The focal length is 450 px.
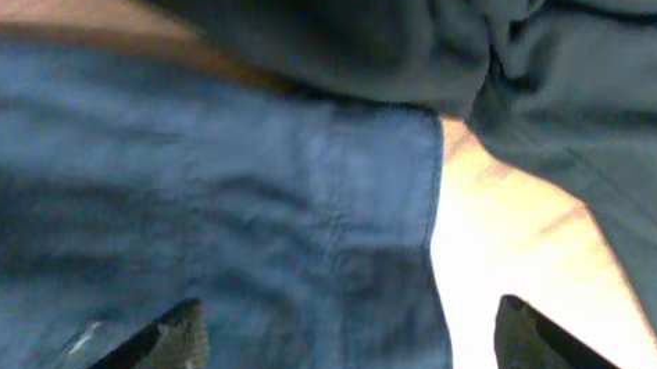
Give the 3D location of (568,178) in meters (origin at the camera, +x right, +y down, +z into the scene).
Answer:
(0.104, -0.003, 0.191)

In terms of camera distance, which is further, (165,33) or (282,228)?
(282,228)

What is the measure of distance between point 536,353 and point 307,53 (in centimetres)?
11.5

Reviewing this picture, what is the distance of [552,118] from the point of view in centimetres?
17.2

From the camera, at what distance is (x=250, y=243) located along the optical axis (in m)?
0.179

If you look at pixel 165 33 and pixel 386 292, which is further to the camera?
pixel 386 292

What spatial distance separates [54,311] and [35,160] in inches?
2.22

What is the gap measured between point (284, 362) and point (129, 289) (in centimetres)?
6.5

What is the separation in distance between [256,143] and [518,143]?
103mm

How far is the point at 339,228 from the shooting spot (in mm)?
181

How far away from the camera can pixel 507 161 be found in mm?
188

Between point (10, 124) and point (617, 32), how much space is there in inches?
8.72

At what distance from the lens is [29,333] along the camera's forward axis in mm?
171

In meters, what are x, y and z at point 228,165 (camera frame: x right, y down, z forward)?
(-0.038, -0.007, 0.174)

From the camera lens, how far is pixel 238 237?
0.586 ft

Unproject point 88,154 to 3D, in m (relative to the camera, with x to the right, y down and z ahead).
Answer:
(-0.088, -0.011, 0.167)

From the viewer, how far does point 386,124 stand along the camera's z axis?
17.1 centimetres

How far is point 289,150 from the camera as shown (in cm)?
17.4

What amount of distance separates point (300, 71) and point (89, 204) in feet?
0.306

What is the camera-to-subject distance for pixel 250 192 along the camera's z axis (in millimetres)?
177
